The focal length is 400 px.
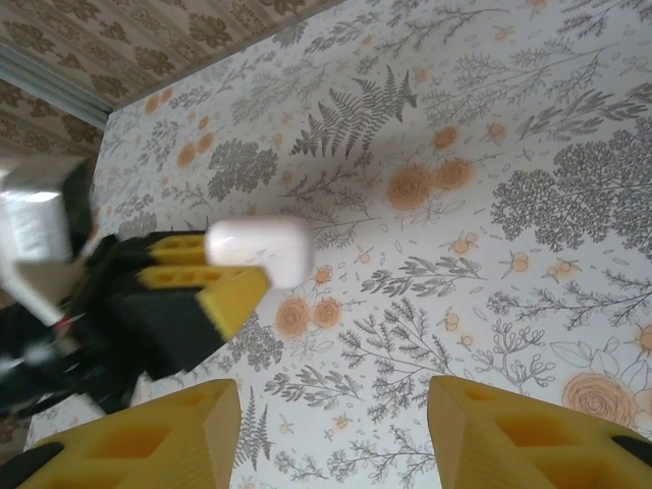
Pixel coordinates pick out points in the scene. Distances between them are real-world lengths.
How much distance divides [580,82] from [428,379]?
0.879 feet

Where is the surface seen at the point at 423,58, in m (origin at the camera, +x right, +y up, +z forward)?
(0.097, 0.190, 0.406)

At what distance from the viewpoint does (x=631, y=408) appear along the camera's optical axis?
246mm

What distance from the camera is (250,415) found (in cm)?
40.0

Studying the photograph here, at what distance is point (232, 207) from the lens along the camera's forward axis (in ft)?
1.64

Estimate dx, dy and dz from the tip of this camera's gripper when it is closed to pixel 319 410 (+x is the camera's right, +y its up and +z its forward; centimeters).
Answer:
(-1.0, -11.5, 26.8)

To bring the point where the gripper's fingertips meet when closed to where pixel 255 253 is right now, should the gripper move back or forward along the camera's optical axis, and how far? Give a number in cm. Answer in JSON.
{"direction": "forward", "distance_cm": 12.2}

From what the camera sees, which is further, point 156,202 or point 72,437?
point 156,202

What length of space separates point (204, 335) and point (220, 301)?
0.02 meters

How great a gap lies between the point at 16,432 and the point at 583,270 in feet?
2.83

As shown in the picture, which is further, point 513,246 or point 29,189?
point 513,246

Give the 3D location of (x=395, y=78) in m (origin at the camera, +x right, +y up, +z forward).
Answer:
(0.070, 0.174, 0.417)

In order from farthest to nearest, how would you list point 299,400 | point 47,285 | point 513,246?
point 299,400, point 513,246, point 47,285

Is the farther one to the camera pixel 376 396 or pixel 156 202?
pixel 156 202

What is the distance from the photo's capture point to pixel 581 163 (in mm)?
299

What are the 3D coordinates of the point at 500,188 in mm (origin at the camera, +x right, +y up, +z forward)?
(142, 46, 327)

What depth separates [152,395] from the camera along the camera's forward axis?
0.49 meters

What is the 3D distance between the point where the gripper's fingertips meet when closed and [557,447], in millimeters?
48

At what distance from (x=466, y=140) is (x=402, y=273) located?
132 mm

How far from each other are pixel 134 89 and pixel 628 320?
84.6 centimetres

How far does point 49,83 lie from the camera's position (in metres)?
0.74

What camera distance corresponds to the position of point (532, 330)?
0.29m

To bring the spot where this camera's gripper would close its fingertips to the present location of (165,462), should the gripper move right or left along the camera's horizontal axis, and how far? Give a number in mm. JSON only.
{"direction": "left", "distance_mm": 25}

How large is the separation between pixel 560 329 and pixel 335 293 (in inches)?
7.50

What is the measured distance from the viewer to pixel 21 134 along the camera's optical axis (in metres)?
0.71

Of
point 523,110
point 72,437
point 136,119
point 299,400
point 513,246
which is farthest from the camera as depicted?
point 136,119

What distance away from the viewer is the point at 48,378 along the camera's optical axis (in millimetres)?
200
